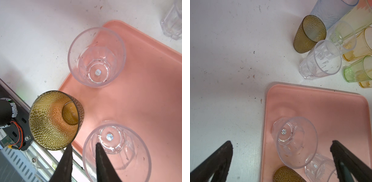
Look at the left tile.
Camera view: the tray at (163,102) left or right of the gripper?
Confirmed: right.
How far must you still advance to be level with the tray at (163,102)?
108 mm or so.
